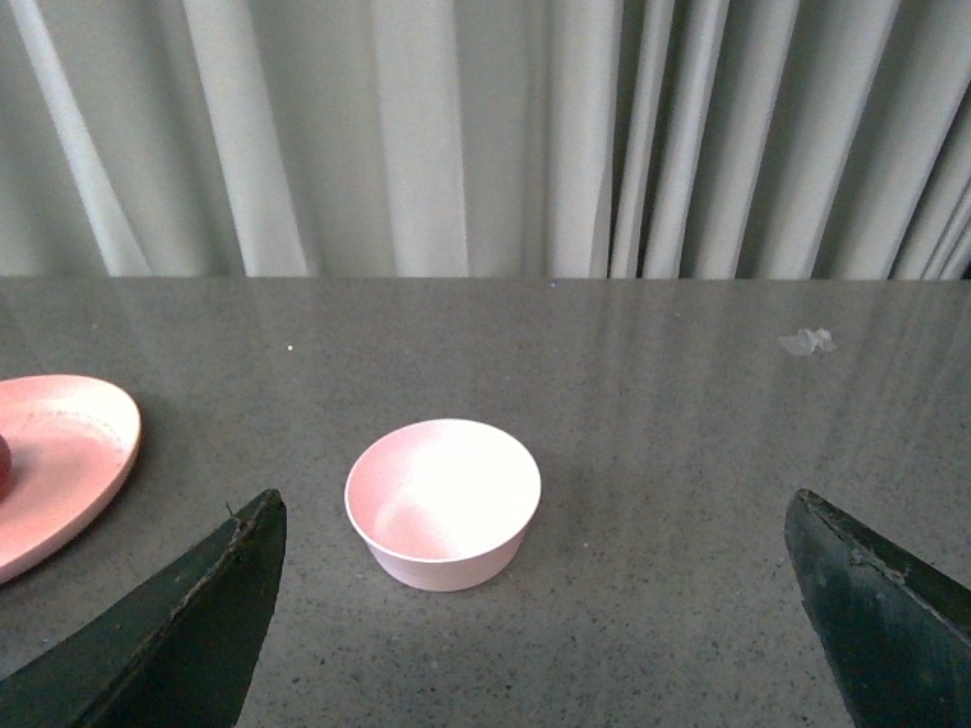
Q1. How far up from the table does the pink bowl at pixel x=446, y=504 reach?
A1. 0.038 m

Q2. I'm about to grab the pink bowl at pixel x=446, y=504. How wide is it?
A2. 0.118 m

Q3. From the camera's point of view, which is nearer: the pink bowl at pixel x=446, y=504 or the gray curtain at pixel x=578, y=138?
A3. The pink bowl

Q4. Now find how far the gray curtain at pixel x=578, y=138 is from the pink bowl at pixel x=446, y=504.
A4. 0.399 m

